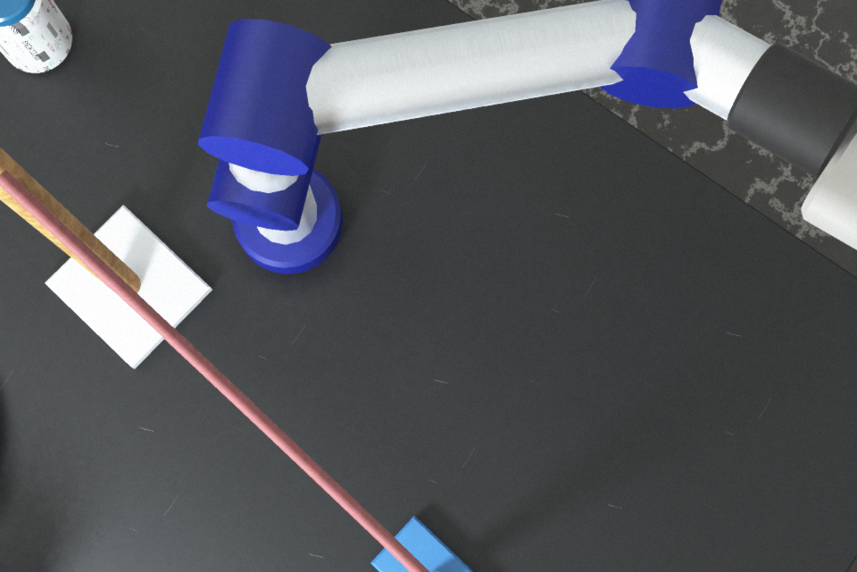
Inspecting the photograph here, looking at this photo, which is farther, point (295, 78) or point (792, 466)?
point (792, 466)

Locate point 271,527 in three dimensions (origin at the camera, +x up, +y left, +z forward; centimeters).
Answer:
(-20.7, 13.4, 120.3)

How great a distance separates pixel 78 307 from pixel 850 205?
0.673m

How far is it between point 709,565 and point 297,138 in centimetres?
56.0

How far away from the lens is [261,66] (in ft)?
2.845

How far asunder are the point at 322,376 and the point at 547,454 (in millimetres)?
207

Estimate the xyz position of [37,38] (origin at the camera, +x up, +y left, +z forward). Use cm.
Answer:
(21.3, 33.8, 121.3)

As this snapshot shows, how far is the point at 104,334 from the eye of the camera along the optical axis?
1221mm

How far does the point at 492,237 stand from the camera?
1250mm

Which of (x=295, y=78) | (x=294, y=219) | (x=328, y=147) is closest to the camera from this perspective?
(x=295, y=78)

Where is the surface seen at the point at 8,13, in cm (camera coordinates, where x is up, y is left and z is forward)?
(22.5, 34.8, 116.2)

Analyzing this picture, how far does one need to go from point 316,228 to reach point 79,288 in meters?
0.216

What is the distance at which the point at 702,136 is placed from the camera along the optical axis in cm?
196.2

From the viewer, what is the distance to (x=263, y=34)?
0.871 meters

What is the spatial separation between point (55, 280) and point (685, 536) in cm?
58.9

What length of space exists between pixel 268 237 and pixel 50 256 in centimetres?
20.6

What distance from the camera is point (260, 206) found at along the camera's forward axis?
1037 mm

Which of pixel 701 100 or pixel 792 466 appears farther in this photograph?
pixel 792 466

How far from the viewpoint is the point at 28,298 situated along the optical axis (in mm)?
1244

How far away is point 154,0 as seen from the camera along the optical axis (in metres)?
1.296

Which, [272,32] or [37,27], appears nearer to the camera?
[272,32]

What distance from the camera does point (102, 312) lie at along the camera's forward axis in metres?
1.225

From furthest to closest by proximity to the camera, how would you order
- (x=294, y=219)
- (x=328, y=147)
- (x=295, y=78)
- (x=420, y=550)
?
(x=328, y=147)
(x=420, y=550)
(x=294, y=219)
(x=295, y=78)
